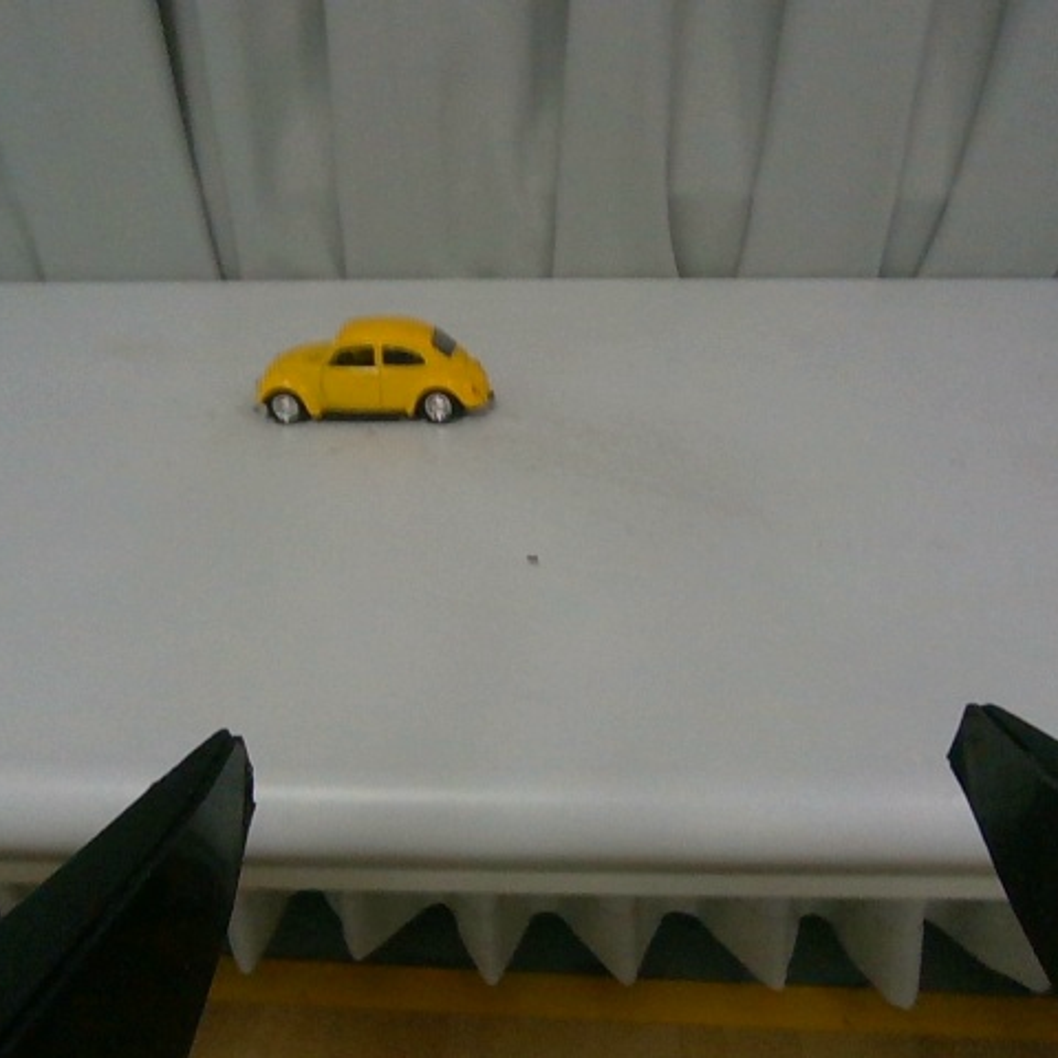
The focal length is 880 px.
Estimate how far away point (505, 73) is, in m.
0.578
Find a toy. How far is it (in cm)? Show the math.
Pixel: (389, 364)
Edges: (267, 372), (483, 369)
Apparent size = √((483 - 267)² + (372 - 369)²) = 216 px
Physical size ≈ 11.9 cm
Distance from the camera = focal length × physical size / apparent size = 880 × 11.9 / 216 = 48.5 cm
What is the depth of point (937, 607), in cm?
35.2
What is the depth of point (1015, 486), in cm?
43.9
